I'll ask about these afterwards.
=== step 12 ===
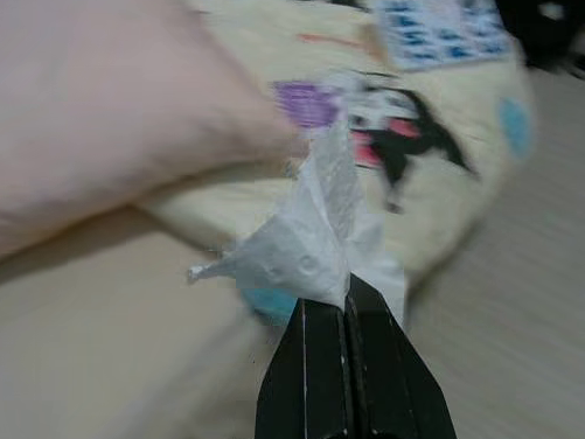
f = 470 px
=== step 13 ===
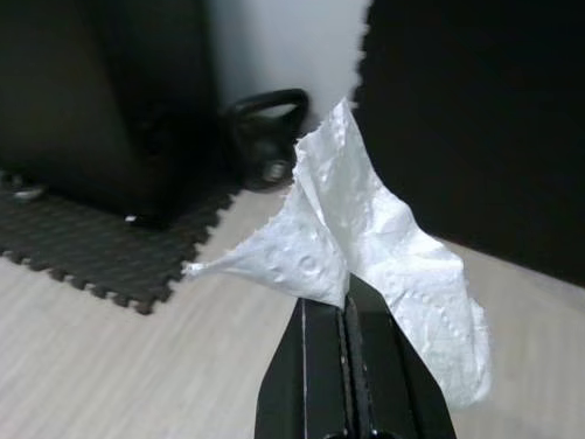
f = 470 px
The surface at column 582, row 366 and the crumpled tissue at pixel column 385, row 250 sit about 90.6 cm from each other.
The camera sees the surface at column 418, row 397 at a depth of 7.2 cm.
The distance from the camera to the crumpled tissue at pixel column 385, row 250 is 14.1 cm.
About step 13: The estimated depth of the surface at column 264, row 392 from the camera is 7.6 cm.
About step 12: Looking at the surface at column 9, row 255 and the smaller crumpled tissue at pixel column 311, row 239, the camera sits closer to the smaller crumpled tissue at pixel column 311, row 239.
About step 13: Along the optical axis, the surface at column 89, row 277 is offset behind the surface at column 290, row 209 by 80.3 cm.
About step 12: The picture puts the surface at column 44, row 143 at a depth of 41.7 cm.
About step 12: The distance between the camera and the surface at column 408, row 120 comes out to 59.0 cm.
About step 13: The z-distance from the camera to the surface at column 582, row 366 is 84.9 cm.
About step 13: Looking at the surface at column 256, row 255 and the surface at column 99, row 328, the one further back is the surface at column 99, row 328.
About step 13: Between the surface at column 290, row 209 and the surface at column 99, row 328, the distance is 89.5 cm.
